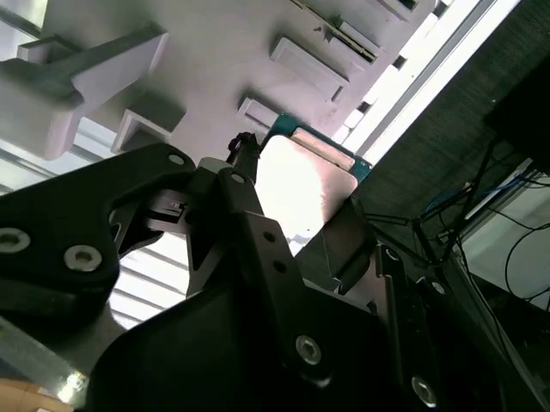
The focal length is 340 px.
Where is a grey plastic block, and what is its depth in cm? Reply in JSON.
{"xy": [289, 55], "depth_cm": 23.0}
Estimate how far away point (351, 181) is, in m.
0.145
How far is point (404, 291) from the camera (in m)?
0.099
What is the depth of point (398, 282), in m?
0.103
